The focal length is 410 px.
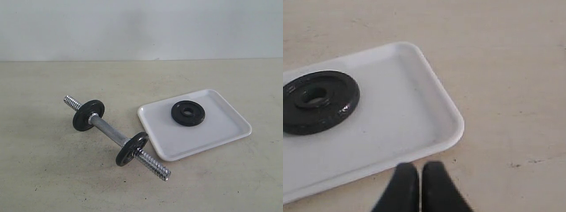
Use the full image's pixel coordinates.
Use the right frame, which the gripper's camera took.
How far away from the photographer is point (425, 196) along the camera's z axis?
9.6 centimetres

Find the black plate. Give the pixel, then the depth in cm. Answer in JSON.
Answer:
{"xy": [314, 101], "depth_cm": 44.4}

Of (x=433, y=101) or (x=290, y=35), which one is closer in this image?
(x=433, y=101)

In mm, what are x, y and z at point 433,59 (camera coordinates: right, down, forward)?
(10, -56, 485)

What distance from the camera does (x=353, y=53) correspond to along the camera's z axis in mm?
499

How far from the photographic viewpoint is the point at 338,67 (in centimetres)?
49.2

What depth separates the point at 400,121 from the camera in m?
0.406

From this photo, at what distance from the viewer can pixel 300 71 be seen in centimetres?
48.6

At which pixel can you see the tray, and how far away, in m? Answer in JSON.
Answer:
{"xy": [407, 139], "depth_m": 0.386}

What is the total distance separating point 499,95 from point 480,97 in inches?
0.74

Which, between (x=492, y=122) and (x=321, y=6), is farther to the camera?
(x=321, y=6)

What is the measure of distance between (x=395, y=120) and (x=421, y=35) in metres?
0.165

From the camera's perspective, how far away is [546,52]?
0.466 meters

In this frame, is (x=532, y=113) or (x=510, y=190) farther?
(x=532, y=113)

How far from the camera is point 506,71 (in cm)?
44.8

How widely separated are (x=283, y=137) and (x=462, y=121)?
0.578ft

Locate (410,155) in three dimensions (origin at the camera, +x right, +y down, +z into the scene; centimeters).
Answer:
(-1.2, 4.3, 36.1)

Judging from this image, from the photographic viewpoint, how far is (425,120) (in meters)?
0.402

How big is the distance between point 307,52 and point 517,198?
0.339 metres
